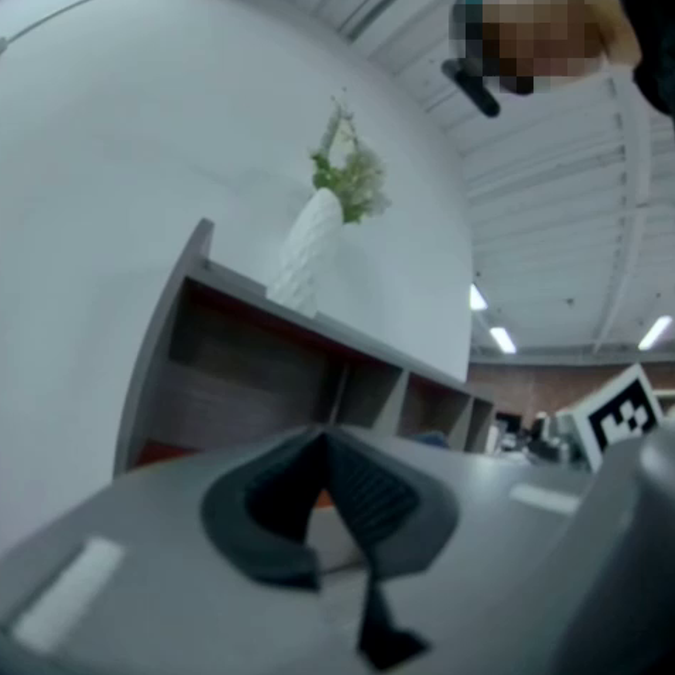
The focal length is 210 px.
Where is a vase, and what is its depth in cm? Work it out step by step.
Position in the image: (310, 244)
Edges: (284, 242), (331, 257)
Size in the image = √((331 - 284)² + (257 - 242)²) = 49 px
Physical size ≈ 6.1 cm
Depth = focal length × physical size / size in the image = 210 × 6.1 / 49 = 26.1 cm
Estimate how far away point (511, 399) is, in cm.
381.4
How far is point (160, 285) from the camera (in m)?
0.25
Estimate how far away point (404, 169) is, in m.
0.62
